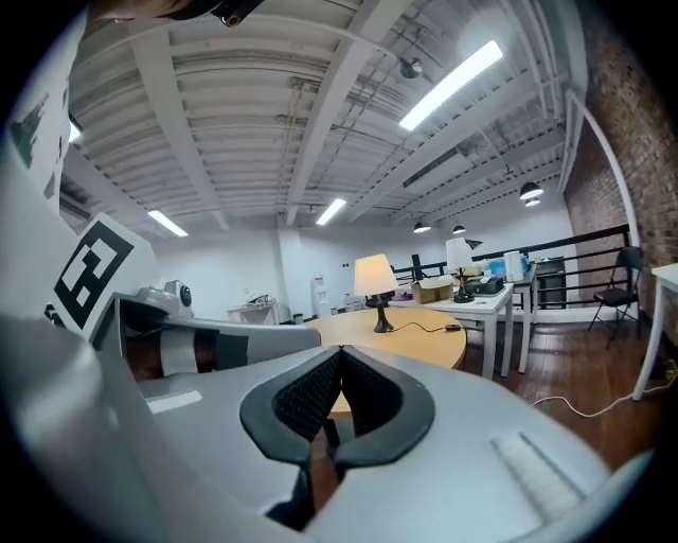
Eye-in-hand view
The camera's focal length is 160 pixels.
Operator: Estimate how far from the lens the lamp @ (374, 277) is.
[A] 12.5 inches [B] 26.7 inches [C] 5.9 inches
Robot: B
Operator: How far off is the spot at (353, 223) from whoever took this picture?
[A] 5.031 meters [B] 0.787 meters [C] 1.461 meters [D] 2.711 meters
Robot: A
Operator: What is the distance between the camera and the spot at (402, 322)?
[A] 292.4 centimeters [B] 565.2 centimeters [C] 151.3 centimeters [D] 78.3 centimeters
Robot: D
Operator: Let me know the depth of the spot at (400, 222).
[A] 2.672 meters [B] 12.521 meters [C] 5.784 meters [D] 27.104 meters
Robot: C
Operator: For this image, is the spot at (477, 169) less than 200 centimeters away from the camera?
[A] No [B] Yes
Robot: A
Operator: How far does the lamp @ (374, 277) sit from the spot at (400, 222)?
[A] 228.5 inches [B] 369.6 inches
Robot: A
